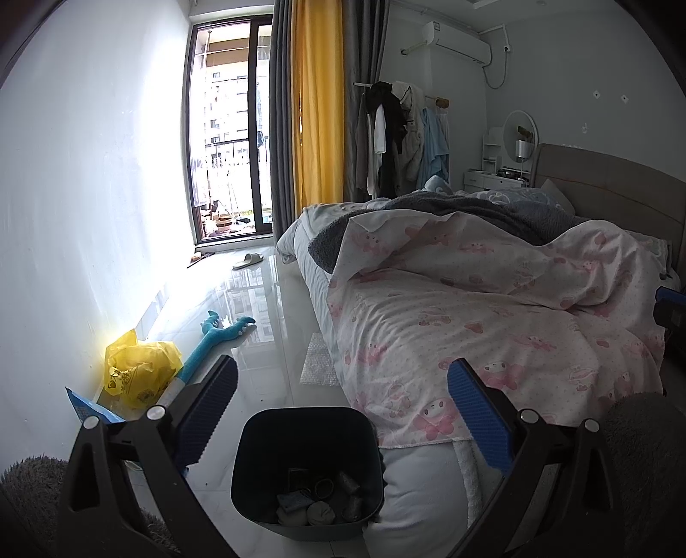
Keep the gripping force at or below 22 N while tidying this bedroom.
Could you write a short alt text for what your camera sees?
A bedroom with an unmade bed, a tall window with curtains, and a dark bin in front of two gripper jaws.
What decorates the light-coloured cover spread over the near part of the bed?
It has pink cartoon figures printed on it.
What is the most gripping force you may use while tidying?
You may use at most 22 N of gripping force.
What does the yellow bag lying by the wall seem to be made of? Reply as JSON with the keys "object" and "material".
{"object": "yellow bag", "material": "thin plastic"}
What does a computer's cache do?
A cache keeps frequently used data close at hand so it can be fetched faster.
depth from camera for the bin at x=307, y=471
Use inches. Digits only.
19.9
